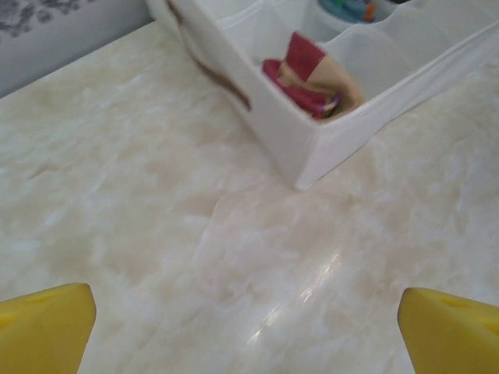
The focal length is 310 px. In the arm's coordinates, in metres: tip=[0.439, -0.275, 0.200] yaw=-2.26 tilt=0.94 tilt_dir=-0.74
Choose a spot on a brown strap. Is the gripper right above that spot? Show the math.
Brown strap: pixel (217, 78)
Going straight down, the gripper lands at: (228, 331)
Offset right in the picture ≈ -0.021 m
Offset up in the picture ≈ 0.227 m
Picture right, in the arm's axes = (cos(yaw), sin(yaw)) = (cos(-2.26), sin(-2.26)) = (-0.636, -0.772)
Picture up, in the arm's axes = (-sin(yaw), cos(yaw)) = (0.772, -0.636)
Move = offset right * picture right + offset up * picture up = -0.021 * (-0.636, -0.772) + 0.227 * (0.772, -0.636) = (0.189, -0.128) m
Goal = tip + move = (0.439, -0.275) + (0.189, -0.128) = (0.628, -0.403) m
Distance to move = sqrt(0.189^2 + (-0.128)^2) = 0.228 m
Lined up (within 0.02 m)? 0.228 >= 0.02, so no
